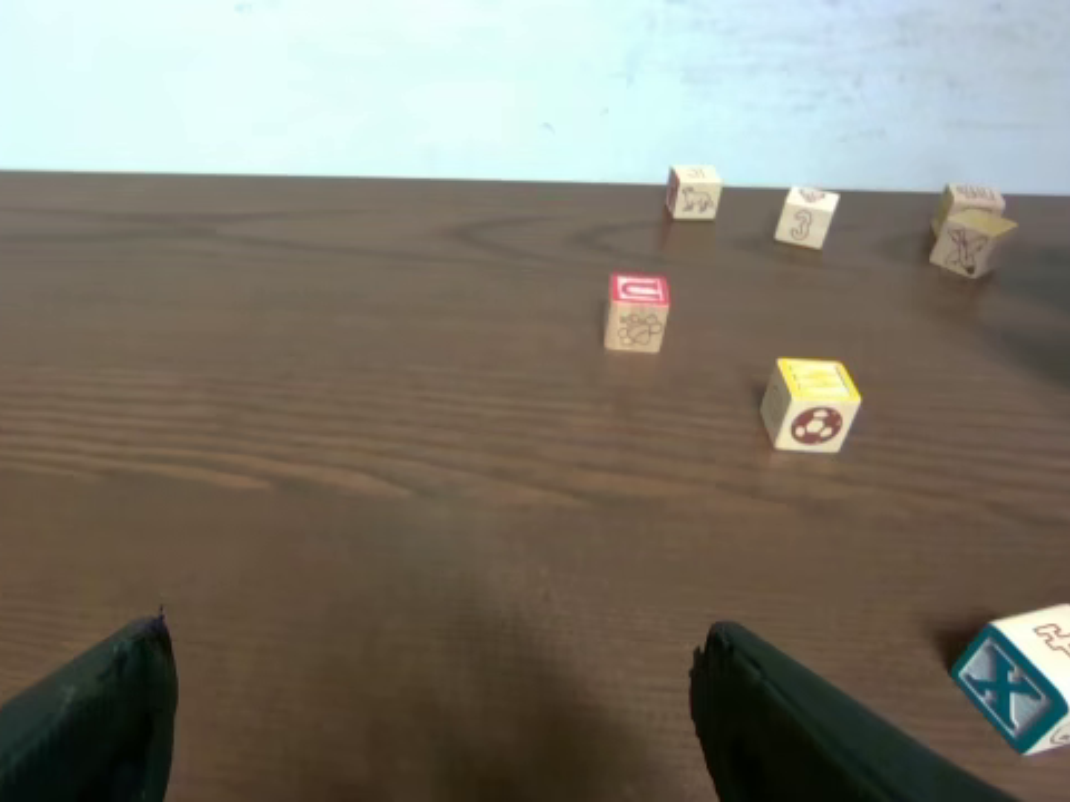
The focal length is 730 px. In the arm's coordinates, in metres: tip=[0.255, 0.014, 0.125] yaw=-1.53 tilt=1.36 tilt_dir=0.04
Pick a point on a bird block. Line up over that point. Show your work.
Bird block: at (1046, 676)
Where the gripper would land: below the picture
Offset right in the picture ~ 0.176 m
Offset up in the picture ~ 0.060 m
Picture right, in the arm's axes = (cos(yaw), sin(yaw)) = (cos(-1.53), sin(-1.53)) = (0.041, -0.999)
Picture up, in the arm's axes = (-sin(yaw), cos(yaw)) = (0.999, 0.041)
Move = offset right * picture right + offset up * picture up = 0.176 * (0.041, -0.999) + 0.060 * (0.999, 0.041) = (0.067, -0.173) m
New position = tip + move = (0.255, 0.014) + (0.067, -0.173) = (0.322, -0.159) m
Length of the move = sqrt(0.067**2 + (-0.173)**2) = 0.186 m
Lined up already (within 0.02 m)? 0.186 >= 0.02, so no
